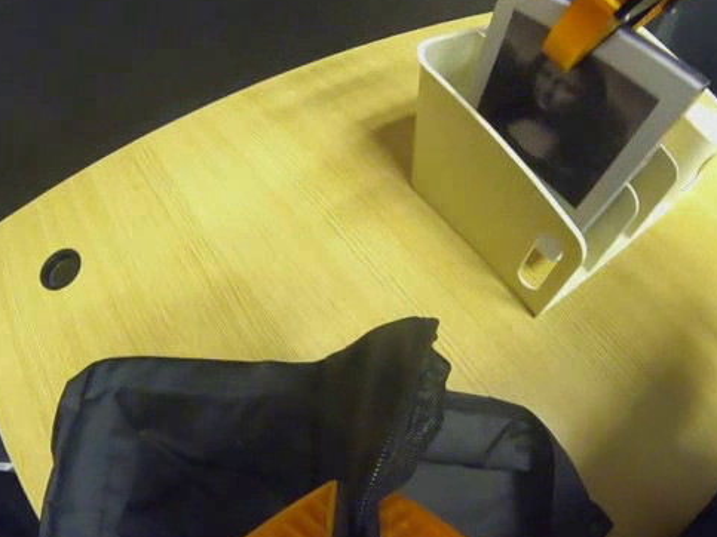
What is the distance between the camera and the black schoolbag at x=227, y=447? The z-distance from the camera to the black schoolbag at x=227, y=447 is 32.5 cm.
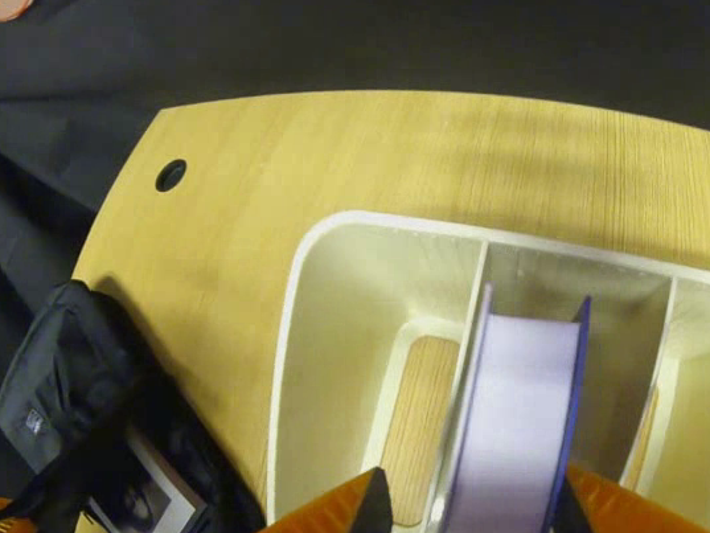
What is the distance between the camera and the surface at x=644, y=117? The z-distance from the camera to the surface at x=644, y=117 is 33.0 cm.
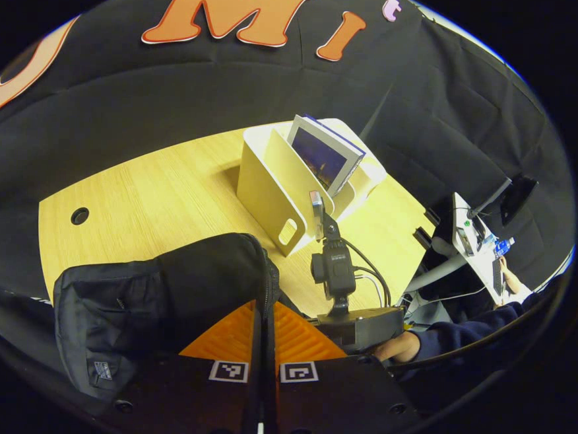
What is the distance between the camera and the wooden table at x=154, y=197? The z-distance from the camera to the wooden table at x=154, y=197 is 43.1 cm.
